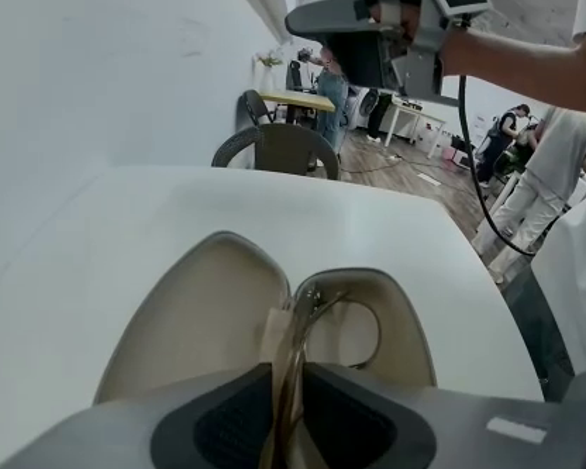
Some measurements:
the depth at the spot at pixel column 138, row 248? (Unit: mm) 184 millimeters
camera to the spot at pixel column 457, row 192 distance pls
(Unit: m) 2.545 meters
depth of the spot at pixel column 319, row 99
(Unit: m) 1.600 meters
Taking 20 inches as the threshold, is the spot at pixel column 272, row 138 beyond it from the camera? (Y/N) Y
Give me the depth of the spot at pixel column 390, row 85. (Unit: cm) 21.1 centimeters
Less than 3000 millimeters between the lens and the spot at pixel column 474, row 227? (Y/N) Y
